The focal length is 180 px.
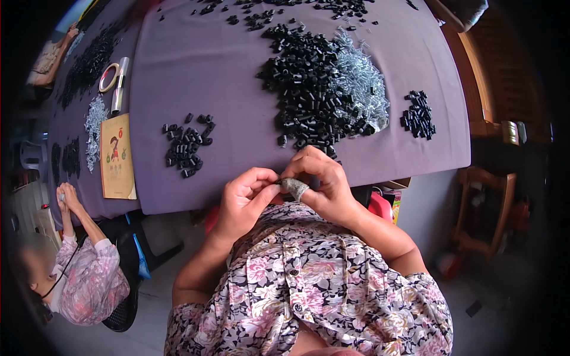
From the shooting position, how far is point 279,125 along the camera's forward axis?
0.967ft

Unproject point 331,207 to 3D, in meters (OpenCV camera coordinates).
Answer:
(0.066, 0.026, 0.239)

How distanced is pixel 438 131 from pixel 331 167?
0.349 metres

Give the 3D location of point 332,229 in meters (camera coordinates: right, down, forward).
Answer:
(0.091, 0.075, 0.317)

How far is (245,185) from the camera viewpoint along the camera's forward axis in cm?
25.1

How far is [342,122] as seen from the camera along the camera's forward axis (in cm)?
28.4

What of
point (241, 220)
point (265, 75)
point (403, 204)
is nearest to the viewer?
point (241, 220)

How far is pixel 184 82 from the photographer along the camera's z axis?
0.881 ft

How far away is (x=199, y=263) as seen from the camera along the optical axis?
282 millimetres

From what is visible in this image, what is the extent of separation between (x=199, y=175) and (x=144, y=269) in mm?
638

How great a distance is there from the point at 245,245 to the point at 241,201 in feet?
0.439

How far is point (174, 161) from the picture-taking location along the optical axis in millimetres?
293

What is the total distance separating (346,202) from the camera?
0.244 metres

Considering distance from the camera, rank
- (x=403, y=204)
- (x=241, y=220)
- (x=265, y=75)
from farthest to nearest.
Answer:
(x=403, y=204) → (x=265, y=75) → (x=241, y=220)

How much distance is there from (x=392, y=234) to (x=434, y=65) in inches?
18.65

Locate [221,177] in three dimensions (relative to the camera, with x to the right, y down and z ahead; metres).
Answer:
(-0.107, -0.019, 0.307)

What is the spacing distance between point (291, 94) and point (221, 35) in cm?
20.3

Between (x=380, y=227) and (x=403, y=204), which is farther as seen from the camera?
(x=403, y=204)

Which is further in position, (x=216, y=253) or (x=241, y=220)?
(x=216, y=253)

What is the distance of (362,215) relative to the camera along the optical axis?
26.3 cm

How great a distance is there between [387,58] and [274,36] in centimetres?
24.6

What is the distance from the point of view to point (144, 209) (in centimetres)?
30.9
